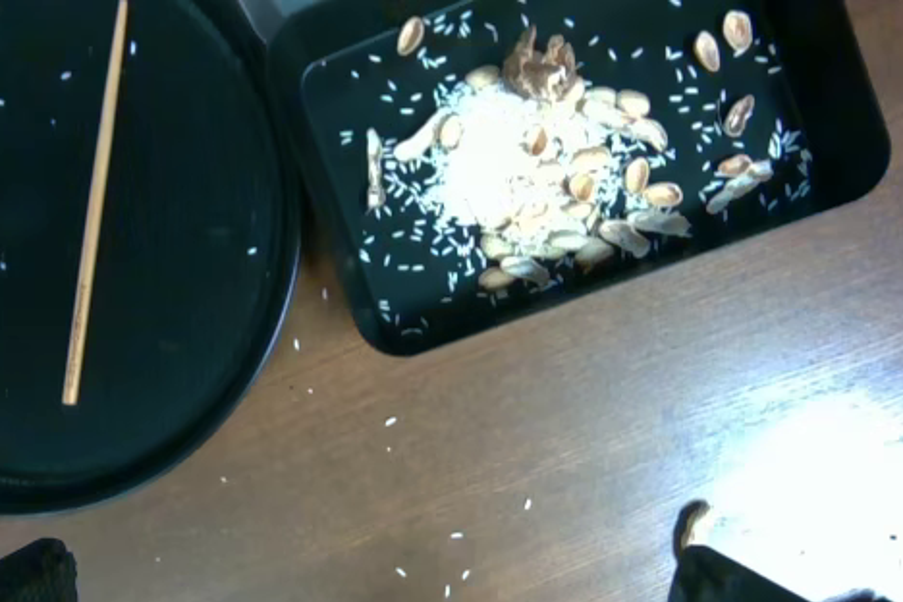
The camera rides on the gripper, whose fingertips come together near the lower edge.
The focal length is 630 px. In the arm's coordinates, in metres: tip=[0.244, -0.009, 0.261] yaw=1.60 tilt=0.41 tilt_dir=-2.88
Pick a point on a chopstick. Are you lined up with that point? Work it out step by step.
Chopstick: at (110, 87)
Spot straight below the gripper: (417, 393)
Gap right in the image ~ -0.184 m
Gap up in the image ~ 0.180 m
Image right, in the arm's axes = (cos(yaw), sin(yaw)) = (cos(1.60), sin(1.60)) = (-0.029, 1.000)
Image up, in the arm's axes = (-sin(yaw), cos(yaw)) = (-1.000, -0.029)
Move = gap right * image right + gap up * image up = -0.184 * (-0.029, 1.000) + 0.180 * (-1.000, -0.029) = (-0.175, -0.189) m
Target = tip + move = (0.244, -0.009) + (-0.175, -0.189) = (0.069, -0.198) m
Distance to move = sqrt((-0.175)**2 + (-0.189)**2) = 0.258 m
Lined up (within 0.02 m)? 0.258 >= 0.02, so no
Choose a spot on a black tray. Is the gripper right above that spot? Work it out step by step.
Black tray: at (801, 68)
Spot straight below the gripper: (417, 393)
Gap right in the image ~ 0.198 m
Gap up in the image ~ 0.174 m
Image right, in the arm's axes = (cos(yaw), sin(yaw)) = (cos(1.60), sin(1.60)) = (-0.029, 1.000)
Image up, in the arm's axes = (-sin(yaw), cos(yaw)) = (-1.000, -0.029)
Move = gap right * image right + gap up * image up = 0.198 * (-0.029, 1.000) + 0.174 * (-1.000, -0.029) = (-0.180, 0.193) m
Target = tip + move = (0.244, -0.009) + (-0.180, 0.193) = (0.064, 0.184) m
Distance to move = sqrt((-0.180)**2 + 0.193**2) = 0.264 m
Lined up (within 0.02 m)? 0.264 >= 0.02, so no
